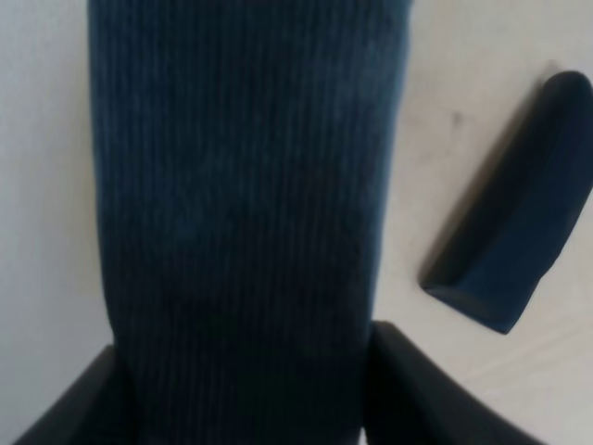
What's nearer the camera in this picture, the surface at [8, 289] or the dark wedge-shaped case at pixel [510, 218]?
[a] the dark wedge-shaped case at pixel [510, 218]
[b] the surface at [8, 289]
b
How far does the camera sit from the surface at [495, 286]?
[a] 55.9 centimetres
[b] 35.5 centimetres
b
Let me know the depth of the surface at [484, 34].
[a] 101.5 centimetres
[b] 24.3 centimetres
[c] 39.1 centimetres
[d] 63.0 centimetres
c
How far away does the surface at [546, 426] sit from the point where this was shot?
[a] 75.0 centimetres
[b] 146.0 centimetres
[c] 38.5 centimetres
c
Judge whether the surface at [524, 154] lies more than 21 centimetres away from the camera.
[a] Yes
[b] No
a
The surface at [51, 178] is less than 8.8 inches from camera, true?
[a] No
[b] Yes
a
